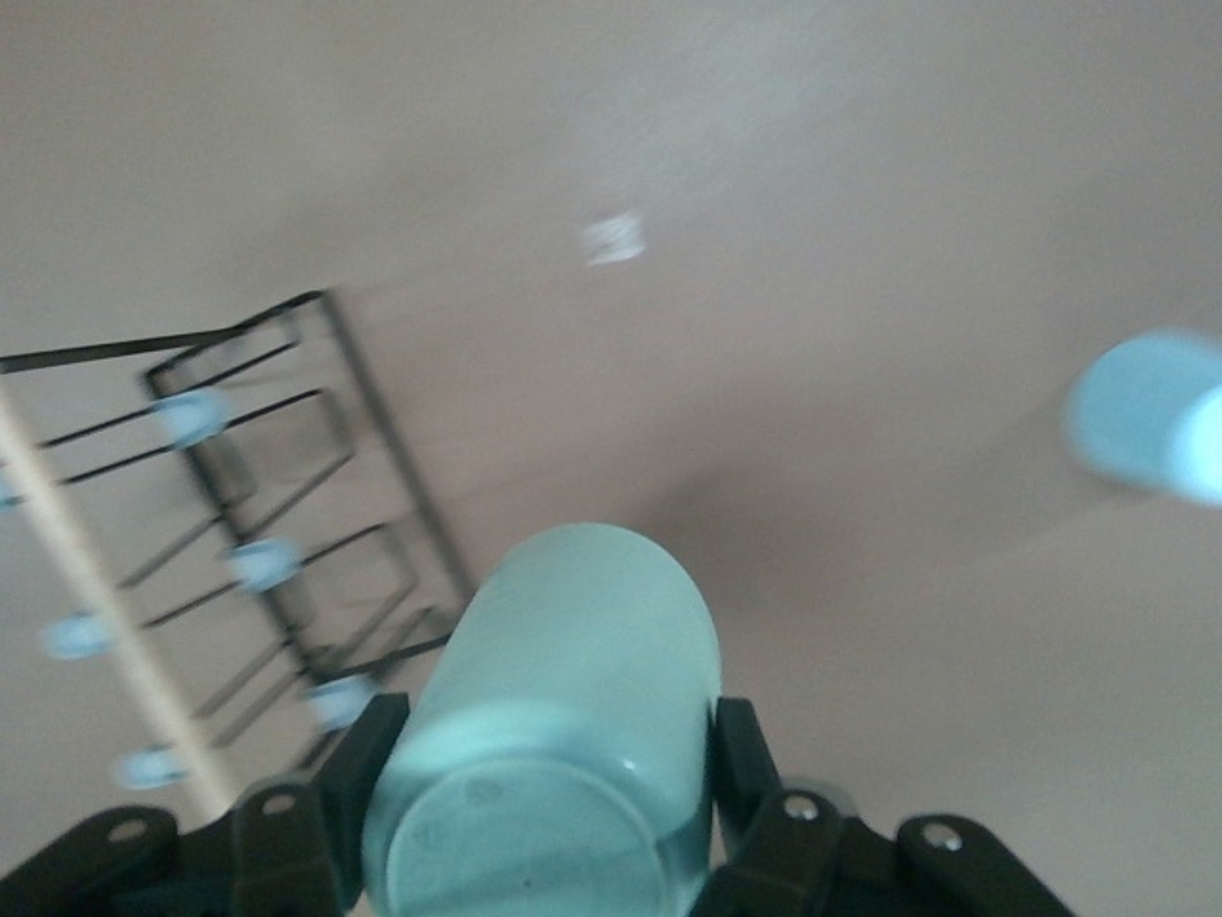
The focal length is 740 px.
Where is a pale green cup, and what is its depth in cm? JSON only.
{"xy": [541, 791], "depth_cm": 11.3}
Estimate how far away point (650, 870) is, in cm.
11.4
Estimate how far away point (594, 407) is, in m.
0.426
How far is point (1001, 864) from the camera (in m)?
0.098
